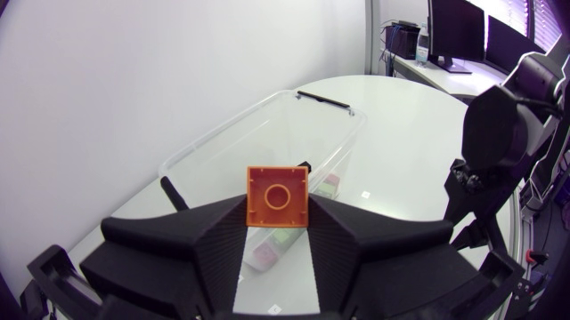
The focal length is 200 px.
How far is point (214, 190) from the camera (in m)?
0.34
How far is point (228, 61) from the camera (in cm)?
56.8
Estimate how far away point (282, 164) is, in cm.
45.3
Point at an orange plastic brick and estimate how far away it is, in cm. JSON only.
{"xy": [278, 197], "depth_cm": 10.5}
